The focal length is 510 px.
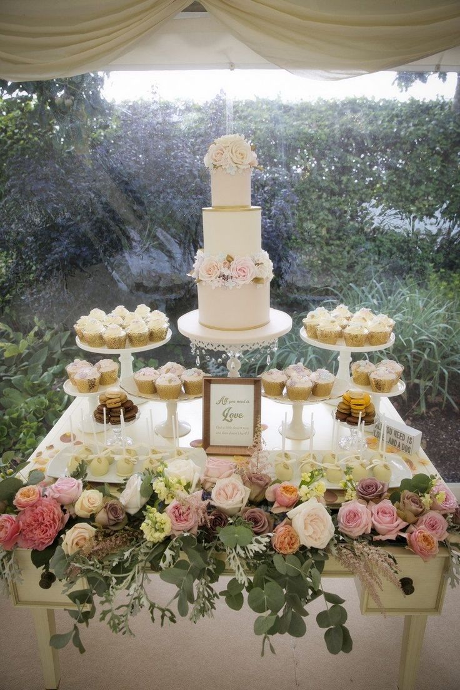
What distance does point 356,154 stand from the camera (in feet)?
9.79

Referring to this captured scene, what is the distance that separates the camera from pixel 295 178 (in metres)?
3.04

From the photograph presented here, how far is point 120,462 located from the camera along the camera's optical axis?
2.03 meters

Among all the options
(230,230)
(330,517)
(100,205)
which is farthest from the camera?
(100,205)

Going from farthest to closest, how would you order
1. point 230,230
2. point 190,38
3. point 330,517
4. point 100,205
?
point 100,205, point 190,38, point 230,230, point 330,517

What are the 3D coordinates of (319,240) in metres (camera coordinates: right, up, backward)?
(0.56, 0.65, -3.16)

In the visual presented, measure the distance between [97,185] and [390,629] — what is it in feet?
9.36

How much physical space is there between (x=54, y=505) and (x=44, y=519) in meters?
0.06

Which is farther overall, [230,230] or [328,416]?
[328,416]

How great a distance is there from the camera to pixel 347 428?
2521 mm

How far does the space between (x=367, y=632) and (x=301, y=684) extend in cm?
45

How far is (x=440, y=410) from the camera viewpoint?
3383 millimetres

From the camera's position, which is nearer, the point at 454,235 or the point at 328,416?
the point at 328,416

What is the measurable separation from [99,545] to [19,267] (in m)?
2.15

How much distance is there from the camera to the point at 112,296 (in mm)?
3279

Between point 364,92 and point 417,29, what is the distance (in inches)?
20.2

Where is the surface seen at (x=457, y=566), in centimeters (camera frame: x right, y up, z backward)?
(73, -71, -163)

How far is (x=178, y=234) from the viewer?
3.15m

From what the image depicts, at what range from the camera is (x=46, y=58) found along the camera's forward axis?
246cm

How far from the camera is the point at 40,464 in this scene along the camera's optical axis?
2.19m

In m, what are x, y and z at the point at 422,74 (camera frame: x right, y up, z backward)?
(1.06, 1.50, -2.81)

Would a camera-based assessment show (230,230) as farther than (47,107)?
No

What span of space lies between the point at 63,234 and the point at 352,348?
6.12 feet
